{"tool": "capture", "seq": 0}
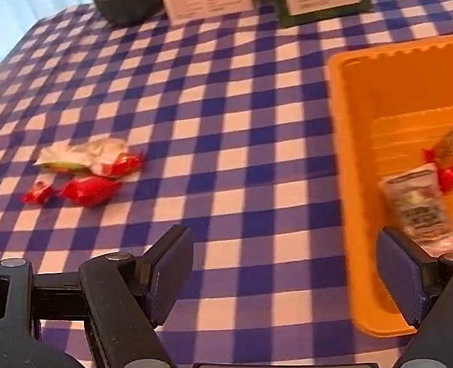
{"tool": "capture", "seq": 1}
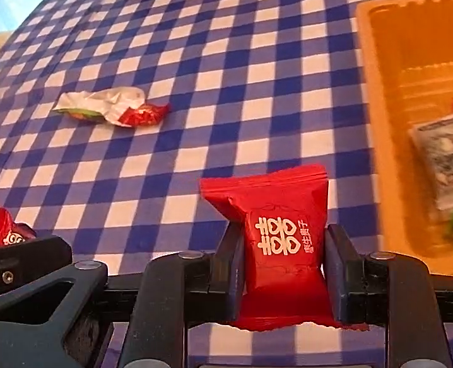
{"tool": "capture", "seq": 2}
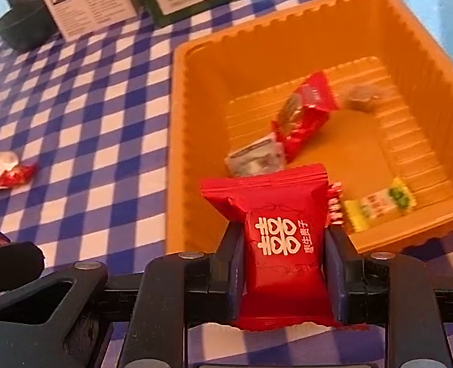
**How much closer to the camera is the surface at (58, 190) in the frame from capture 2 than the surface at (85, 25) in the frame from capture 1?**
21.2 cm

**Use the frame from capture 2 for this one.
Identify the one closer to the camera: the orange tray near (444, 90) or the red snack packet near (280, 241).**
the red snack packet

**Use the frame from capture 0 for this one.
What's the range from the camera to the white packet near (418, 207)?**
32.5 cm

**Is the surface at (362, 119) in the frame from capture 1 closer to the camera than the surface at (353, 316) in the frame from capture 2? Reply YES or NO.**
NO

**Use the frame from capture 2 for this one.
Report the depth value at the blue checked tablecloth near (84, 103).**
55.6 cm

